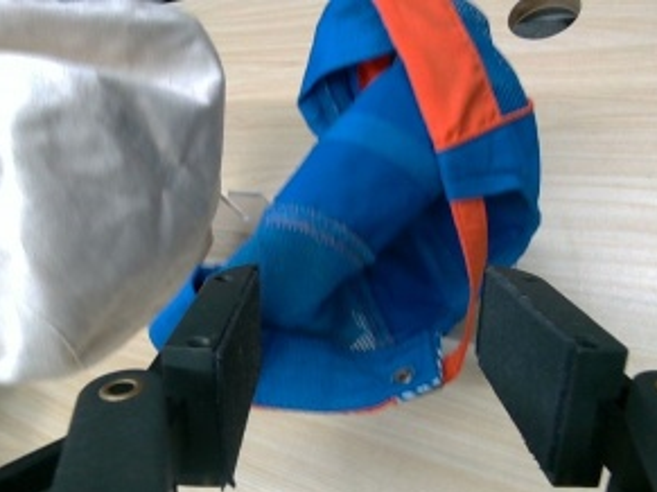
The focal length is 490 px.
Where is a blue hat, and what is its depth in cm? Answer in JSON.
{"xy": [421, 161], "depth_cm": 17.5}
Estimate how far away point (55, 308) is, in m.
0.199
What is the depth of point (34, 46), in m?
0.202
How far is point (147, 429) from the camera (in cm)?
6.1
